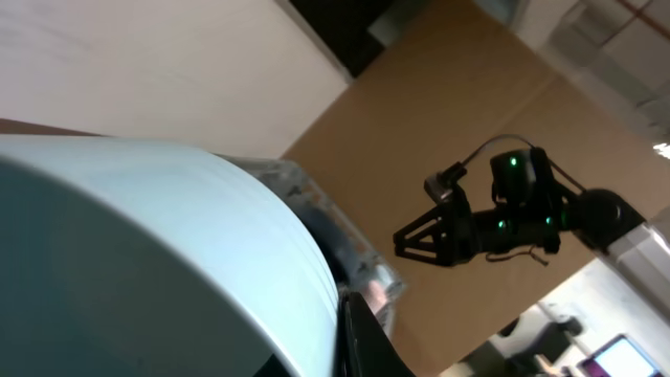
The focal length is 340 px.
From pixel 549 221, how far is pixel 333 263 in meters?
0.340

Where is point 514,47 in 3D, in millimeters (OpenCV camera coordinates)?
(484, -387, 922)

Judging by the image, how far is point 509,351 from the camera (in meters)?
2.312

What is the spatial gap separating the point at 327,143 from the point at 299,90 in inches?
9.35

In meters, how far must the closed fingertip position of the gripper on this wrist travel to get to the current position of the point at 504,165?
0.431

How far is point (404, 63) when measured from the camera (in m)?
1.015

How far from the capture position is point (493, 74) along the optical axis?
93.4cm

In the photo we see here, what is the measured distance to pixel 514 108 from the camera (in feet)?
3.001

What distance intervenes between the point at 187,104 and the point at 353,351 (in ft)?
2.200

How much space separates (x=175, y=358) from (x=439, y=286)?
0.953 meters

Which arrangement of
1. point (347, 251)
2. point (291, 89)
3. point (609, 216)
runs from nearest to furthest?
1. point (609, 216)
2. point (347, 251)
3. point (291, 89)

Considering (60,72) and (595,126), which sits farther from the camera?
(595,126)

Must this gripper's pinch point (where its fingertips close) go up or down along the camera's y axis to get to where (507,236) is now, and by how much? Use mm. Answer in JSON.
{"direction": "down", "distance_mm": 27}

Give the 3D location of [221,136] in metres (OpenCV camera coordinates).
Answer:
(-0.271, -0.122, 0.792)

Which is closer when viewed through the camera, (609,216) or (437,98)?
(609,216)

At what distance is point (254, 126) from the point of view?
0.861 metres

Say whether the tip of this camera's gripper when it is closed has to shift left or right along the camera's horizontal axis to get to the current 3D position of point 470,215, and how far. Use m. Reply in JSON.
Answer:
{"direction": "right", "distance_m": 0.171}

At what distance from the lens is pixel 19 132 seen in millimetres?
461

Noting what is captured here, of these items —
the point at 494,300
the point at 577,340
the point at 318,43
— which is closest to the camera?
the point at 318,43

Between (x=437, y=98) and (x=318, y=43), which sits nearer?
(x=318, y=43)

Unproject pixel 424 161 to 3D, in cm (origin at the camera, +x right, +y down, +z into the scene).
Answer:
(25.3, -7.9, 99.1)

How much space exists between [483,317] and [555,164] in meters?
0.460

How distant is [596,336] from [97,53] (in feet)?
9.284

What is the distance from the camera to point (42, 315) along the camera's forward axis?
4.19 inches

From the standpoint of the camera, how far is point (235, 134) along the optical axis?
2.714 feet

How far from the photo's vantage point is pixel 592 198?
15.90 inches

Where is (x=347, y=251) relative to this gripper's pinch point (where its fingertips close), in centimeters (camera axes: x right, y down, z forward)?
(1.8, 8.0, 52.4)
